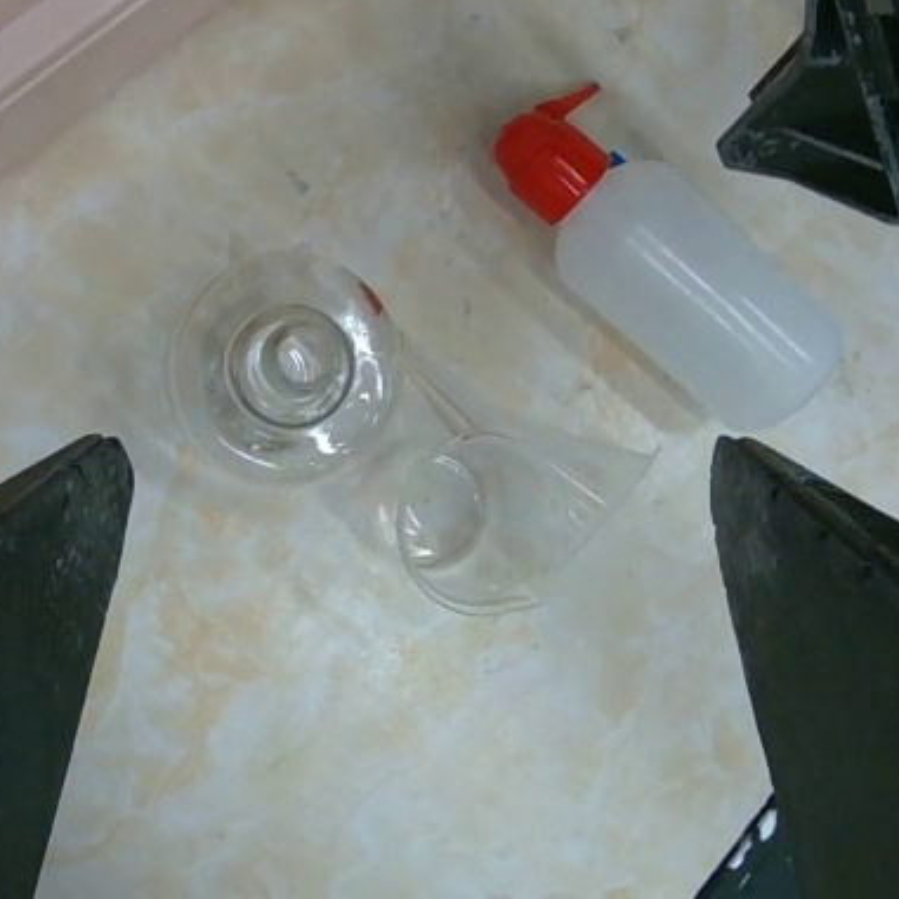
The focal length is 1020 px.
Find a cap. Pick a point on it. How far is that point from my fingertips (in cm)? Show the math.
Where the fingertips would meet: at (415, 465), depth ≈ 14.9 cm
Cap: at (555, 161), depth ≈ 37.2 cm
Forward = object depth − fingertip depth = 37.2 − 14.9 = 22.3 cm
Right of the fingertips ≈ 5.1 cm
Down from the fingertips ≈ -8.2 cm
Straight-line distance = √(forward² + right² + down²) = √(22.3² + 5.1² + (-8.2)²) = 24.3 cm
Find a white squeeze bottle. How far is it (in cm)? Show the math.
Position in the image: (666, 267)
Opposite edges: (514, 120), (804, 403)
Span in pixels = √((804 − 514)² + (403 − 120)²) = 405 px
Actual span ≈ 15.1 cm
Depth = focal length × actual span / span in pixels = 1020 × 15.1 / 405 = 38.0 cm
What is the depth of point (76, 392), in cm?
36.5
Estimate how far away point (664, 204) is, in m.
0.374
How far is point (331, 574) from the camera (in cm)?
38.1
